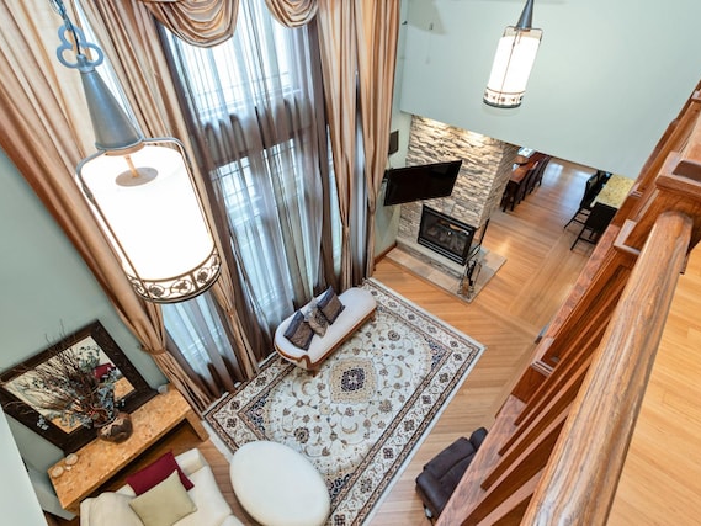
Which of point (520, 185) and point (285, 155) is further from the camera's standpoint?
point (520, 185)

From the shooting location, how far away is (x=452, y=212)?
472 cm

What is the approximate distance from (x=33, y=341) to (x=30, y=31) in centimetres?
169

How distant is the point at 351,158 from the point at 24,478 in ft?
10.2

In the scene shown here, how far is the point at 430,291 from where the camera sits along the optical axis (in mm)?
4784

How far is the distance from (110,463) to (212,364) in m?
0.99

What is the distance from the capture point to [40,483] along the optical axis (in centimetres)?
251

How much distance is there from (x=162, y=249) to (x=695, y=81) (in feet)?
11.1

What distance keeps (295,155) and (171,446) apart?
2.84m

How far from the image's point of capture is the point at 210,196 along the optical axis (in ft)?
8.33

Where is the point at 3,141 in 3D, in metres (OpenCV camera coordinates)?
(-1.56, -0.55, 1.62)

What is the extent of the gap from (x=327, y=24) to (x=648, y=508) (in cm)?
307

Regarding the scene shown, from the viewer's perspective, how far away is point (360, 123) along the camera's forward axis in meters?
3.45

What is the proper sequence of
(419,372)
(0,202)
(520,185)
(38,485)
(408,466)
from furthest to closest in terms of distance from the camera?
(520,185) → (419,372) → (408,466) → (38,485) → (0,202)

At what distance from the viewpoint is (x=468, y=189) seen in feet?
14.3

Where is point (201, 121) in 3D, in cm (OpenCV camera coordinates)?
(-96, -92, 233)

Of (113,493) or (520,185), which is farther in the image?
(520,185)

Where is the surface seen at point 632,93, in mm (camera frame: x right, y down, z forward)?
(2086, -1258, 2649)

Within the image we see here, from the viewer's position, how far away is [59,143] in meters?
1.75

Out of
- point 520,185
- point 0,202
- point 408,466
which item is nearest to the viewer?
point 0,202

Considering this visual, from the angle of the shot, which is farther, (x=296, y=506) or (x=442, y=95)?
(x=442, y=95)

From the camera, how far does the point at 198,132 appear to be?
230 cm

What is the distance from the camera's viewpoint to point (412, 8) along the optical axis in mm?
3384
